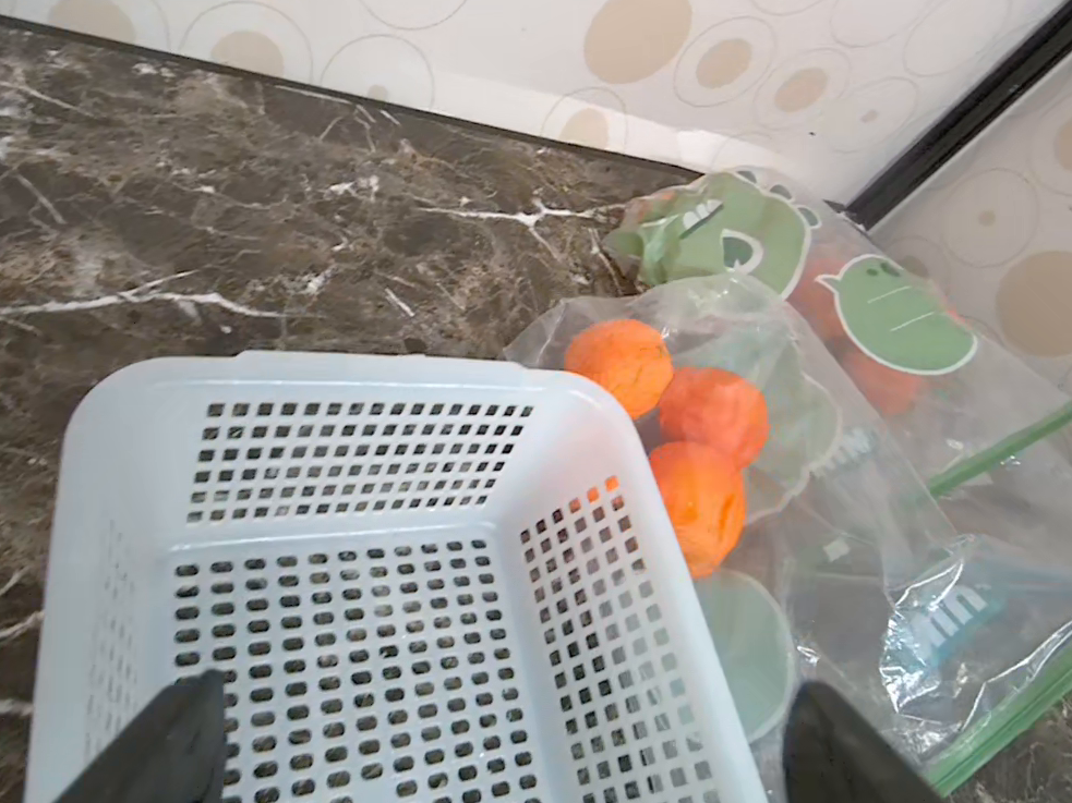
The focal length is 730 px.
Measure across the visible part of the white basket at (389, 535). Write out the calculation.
Physical size ~ 26.4 cm
Edge pixels: (39, 658), (715, 658)
Size in the image = 715 - 39 = 676 px
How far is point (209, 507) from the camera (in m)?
0.347
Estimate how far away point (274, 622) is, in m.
0.354
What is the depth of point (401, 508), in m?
0.404
